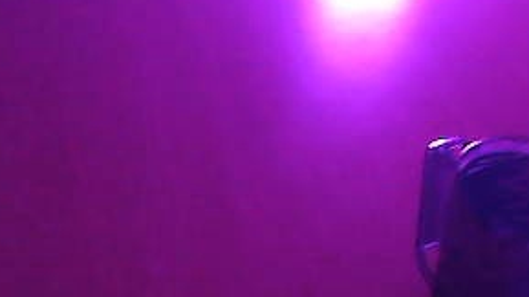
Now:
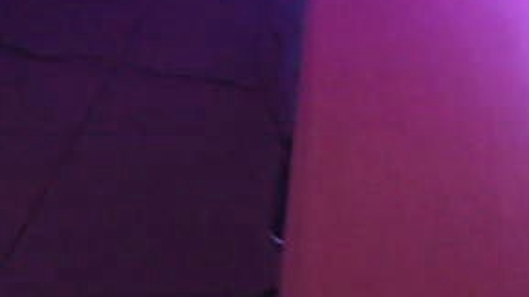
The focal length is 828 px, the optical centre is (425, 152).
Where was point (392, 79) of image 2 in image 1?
[54, 111]
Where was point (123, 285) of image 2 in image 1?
out of view
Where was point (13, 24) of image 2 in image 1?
out of view
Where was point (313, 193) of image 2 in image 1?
out of view
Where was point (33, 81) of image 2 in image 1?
out of view
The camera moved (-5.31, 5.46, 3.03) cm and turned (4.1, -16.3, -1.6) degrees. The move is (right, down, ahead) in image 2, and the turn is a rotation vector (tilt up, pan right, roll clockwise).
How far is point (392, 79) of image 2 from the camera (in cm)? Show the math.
Match in image 1: (54, 111)
Lens distortion: small
Corrected for the turn = (54, 111) rotated by (-4.1, 16.3, 1.6) degrees = (312, 165)
Shift in y = 165 - 79 = 86 px
Pixels from centre = 165 - 152 = 13 px
Depth = (focal length × move down - pixels from centre × move ahead) / shift = (828 × 5.46 - 13 × 3.03) / 86 = (4520.88 - 39.39) / 86 = 4481.49 / 86 = 52.1 cm
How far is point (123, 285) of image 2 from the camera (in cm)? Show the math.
Match in image 1: out of view, so can't triangulate
Estimated depth ≈ 152.2 cm
